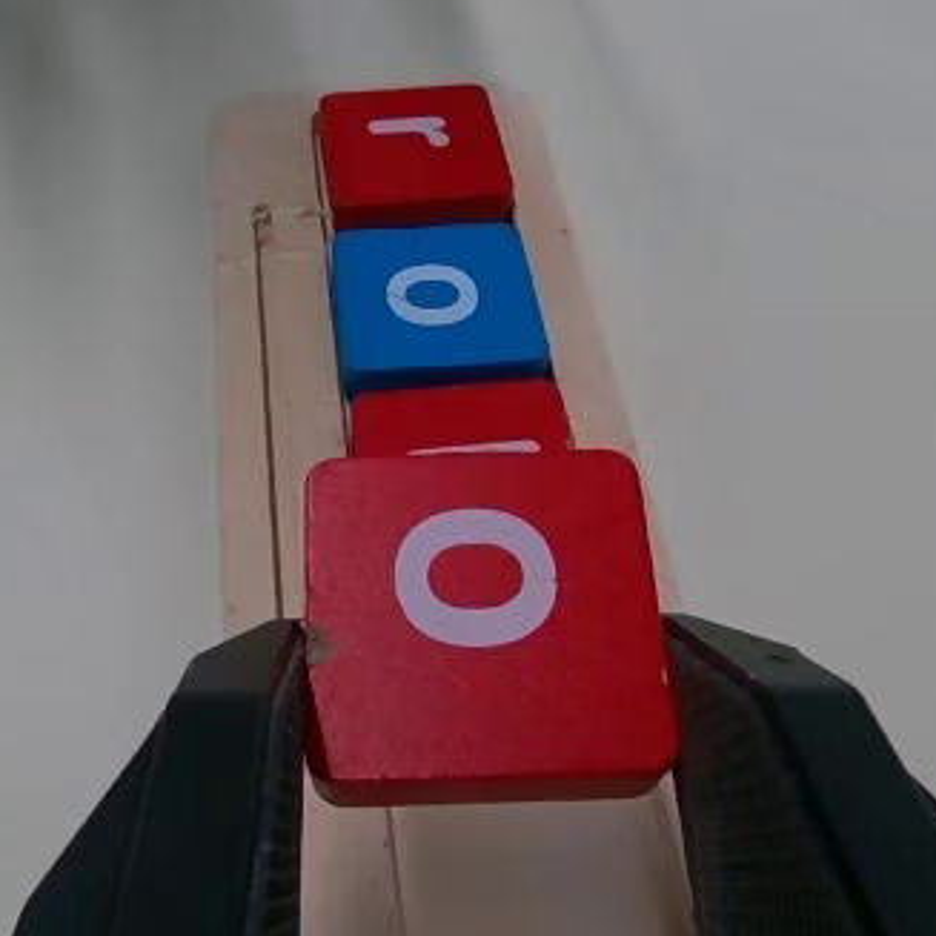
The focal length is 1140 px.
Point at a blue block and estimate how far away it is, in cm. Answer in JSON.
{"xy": [436, 307], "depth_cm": 17.8}
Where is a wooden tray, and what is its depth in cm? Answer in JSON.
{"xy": [519, 928], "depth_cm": 13.6}
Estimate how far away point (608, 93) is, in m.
0.223
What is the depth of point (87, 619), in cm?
16.0
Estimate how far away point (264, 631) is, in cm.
9.8
